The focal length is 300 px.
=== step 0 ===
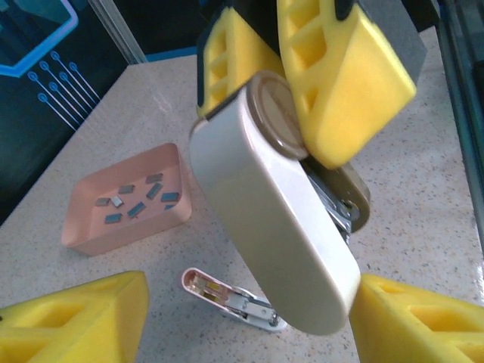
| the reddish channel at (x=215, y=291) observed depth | 29.2 centimetres. |
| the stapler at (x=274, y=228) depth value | 7.2 centimetres. |
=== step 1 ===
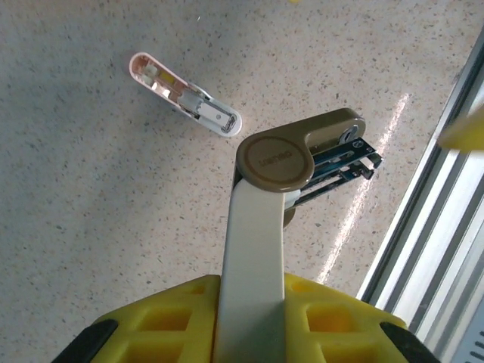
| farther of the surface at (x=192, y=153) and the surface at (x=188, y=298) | The surface at (x=192, y=153). |
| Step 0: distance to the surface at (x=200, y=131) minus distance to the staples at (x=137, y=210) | -35.8 centimetres. |
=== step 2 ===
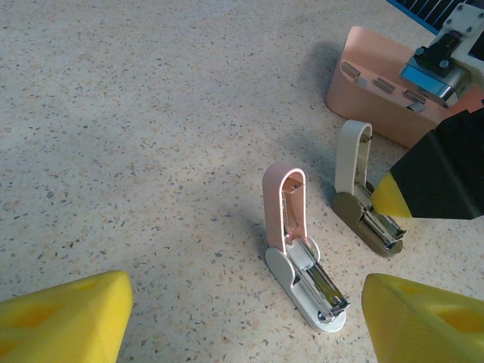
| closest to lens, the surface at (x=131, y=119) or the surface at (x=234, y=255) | The surface at (x=234, y=255). |
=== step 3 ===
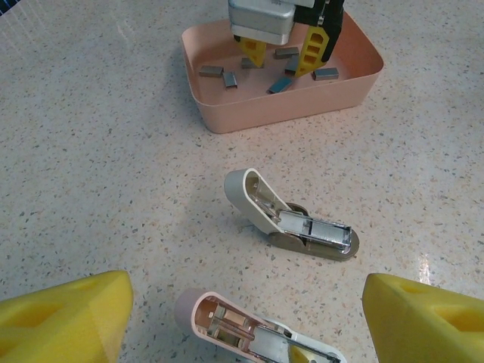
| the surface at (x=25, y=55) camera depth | 38.3 centimetres. |
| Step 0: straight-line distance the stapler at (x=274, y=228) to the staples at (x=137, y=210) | 40.0 centimetres. |
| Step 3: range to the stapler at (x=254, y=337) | 17.5 centimetres. |
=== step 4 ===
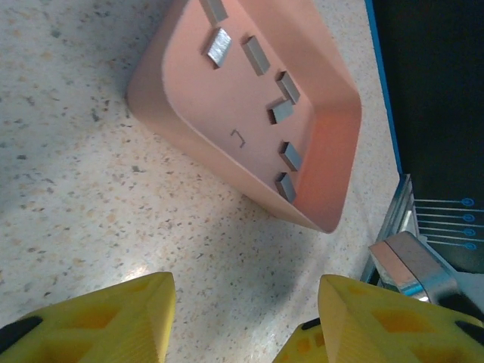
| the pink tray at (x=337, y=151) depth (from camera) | 26.6 centimetres. |
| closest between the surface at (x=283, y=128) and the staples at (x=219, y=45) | The staples at (x=219, y=45). |
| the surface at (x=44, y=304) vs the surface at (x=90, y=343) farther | The surface at (x=44, y=304). |
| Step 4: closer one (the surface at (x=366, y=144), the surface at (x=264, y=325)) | The surface at (x=264, y=325). |
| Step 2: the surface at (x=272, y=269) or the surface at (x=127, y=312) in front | The surface at (x=127, y=312). |
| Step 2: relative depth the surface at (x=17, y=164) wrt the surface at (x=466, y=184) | 2.6 centimetres. |
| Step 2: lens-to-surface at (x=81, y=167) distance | 20.9 centimetres. |
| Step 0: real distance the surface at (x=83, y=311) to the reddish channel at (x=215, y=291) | 23.9 centimetres. |
